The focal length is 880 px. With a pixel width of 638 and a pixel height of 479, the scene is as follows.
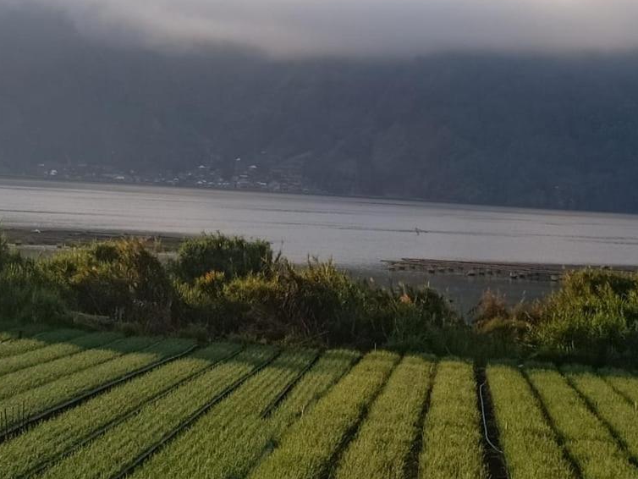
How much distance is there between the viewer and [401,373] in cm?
1186

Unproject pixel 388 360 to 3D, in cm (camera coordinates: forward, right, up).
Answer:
(1311, 104, -180)

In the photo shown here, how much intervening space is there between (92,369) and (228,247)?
9.73 m

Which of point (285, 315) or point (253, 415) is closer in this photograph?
point (253, 415)

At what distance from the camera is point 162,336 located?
14.2m

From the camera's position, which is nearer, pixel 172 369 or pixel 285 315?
pixel 172 369

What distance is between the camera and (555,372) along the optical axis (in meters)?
12.5

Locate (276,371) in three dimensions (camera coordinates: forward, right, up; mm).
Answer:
(11486, -554, -1722)

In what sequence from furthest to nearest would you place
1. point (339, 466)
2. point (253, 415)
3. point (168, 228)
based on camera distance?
1. point (168, 228)
2. point (253, 415)
3. point (339, 466)

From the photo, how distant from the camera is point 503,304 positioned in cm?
1724

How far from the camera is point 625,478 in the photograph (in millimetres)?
7167

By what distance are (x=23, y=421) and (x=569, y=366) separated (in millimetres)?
8224

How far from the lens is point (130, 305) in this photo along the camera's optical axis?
1592 centimetres

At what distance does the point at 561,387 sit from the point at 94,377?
19.1ft

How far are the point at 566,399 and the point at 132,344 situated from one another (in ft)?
20.9

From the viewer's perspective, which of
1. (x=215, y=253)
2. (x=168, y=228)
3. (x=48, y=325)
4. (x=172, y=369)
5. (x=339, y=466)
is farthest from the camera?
(x=168, y=228)

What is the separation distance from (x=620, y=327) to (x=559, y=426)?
18.8ft

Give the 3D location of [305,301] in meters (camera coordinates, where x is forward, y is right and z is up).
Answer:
(15.61, -0.25, -1.10)

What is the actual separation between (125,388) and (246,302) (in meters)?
5.93

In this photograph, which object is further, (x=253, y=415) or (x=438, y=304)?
(x=438, y=304)

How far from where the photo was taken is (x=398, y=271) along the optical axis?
46.4 m

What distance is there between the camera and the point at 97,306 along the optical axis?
16028 millimetres

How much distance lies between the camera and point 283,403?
9.54 m
